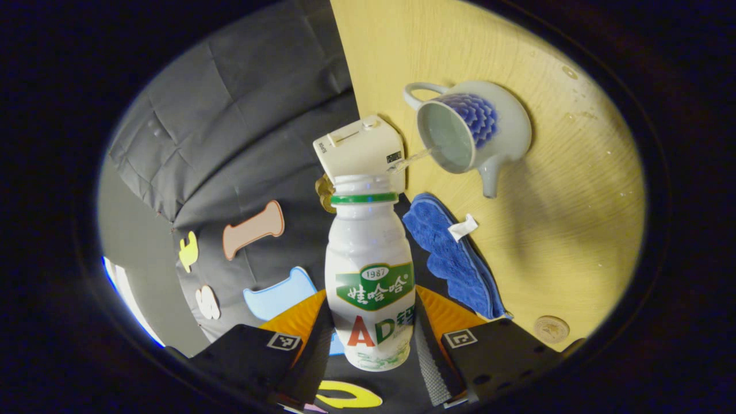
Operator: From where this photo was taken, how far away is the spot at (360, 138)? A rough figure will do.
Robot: 31 centimeters
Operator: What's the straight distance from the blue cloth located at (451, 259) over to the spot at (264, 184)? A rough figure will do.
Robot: 49 centimeters
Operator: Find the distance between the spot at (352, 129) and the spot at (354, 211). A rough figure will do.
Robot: 29 centimeters
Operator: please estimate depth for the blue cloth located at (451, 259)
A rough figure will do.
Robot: 31 centimeters
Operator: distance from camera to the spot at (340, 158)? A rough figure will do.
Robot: 30 centimeters
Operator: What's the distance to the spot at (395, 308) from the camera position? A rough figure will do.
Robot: 9 centimeters
